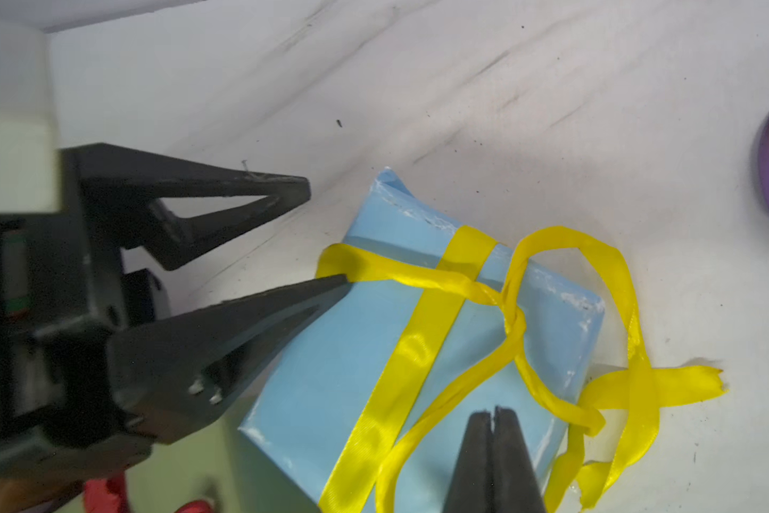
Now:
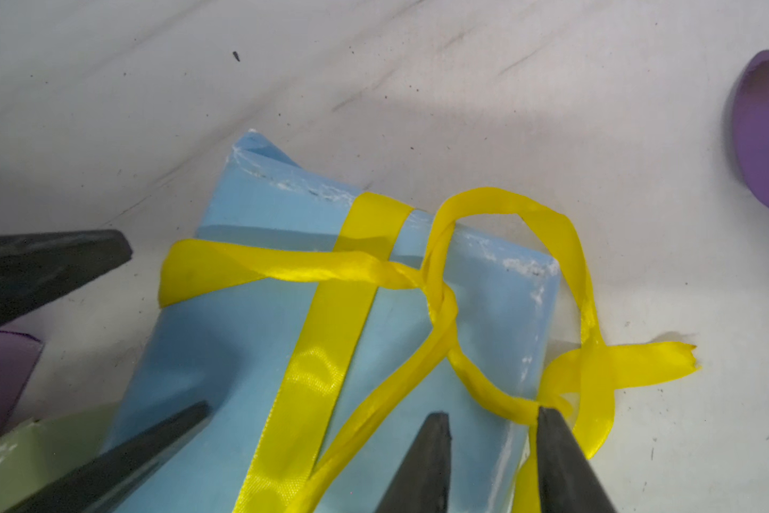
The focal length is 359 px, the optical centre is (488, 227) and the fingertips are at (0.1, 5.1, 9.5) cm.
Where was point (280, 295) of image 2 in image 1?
[397, 293]
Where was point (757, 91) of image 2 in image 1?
out of view
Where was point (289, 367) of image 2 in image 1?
[398, 344]
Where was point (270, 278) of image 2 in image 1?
[393, 280]
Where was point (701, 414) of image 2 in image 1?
[739, 424]
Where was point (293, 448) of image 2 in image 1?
[394, 402]
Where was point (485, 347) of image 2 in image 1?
[539, 357]
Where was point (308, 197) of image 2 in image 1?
[424, 224]
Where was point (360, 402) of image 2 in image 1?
[448, 380]
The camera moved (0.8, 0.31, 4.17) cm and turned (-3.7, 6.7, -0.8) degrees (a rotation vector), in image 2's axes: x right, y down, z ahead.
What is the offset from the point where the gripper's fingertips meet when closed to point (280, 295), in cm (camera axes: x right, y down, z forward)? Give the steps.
Match in image 1: (397, 293)
Lens distortion: small
Without the rotation = (397, 293) rotated by (3.7, -6.7, 0.8) degrees = (351, 270)
Disparity in x = 351 − 280 = 71 px
Pixels from centre = 351 − 488 = -137 px
Depth = (focal length × move right − pixels from centre × move ahead) / disparity = (359 × 0.8 − (-137) × 4.17) / 71 = (287.2 − (-571.29)) / 71 = 858.49 / 71 = 12.1 cm
Right of the camera = (x − centre x) × depth / focal length = (280 − 488) × 12.1 / 359 = -7.0 cm
Down from the camera = (y − centre y) × depth / focal length = (295 − 227) × 12.1 / 359 = 2.3 cm
Offset = (right, down, depth) − fingertips = (-7.0, 2.3, 12.1) − (0.1, 5.1, 9.5) = (-7.1, -2.8, 2.6) cm
Is that point where the fingertips would close? no
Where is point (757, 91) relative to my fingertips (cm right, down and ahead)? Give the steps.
Match in image 1: out of view, so can't triangulate
Depth by eye ≈ 19.5 cm
Right of the camera ≈ 14.6 cm
Down from the camera ≈ -6.9 cm
Offset = (right, down, depth) − fingertips = (14.6, -6.9, 19.5) − (0.1, 5.1, 9.5) = (14.5, -12.0, 10.0) cm
Is that point where the fingertips would close? no
